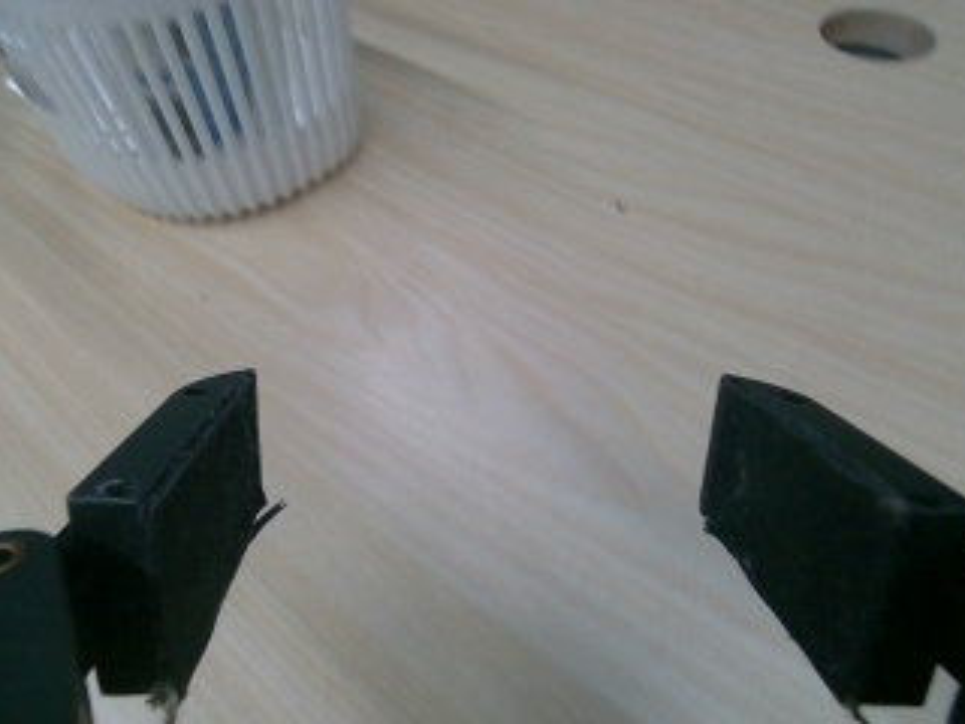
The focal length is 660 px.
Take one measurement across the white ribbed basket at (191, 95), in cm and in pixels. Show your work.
True size ≈ 11.7 cm
Opposite edges: (40, 110), (357, 110)
Apparent size = 357 - 40 = 317 px
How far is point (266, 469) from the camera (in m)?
0.198
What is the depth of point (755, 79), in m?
0.295
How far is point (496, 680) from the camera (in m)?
0.159
